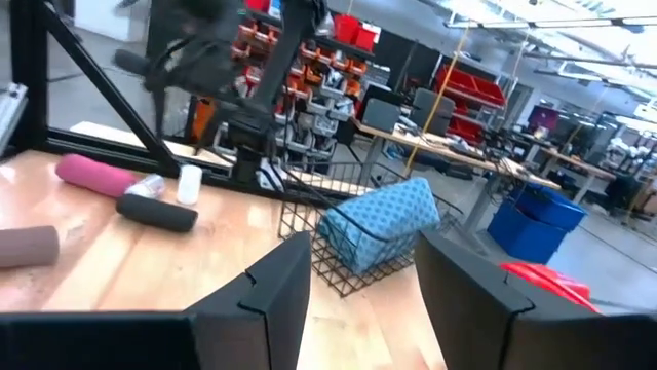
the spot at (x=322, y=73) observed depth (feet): 7.1
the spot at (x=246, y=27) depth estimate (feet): 6.6
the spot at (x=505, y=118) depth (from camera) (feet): 16.9
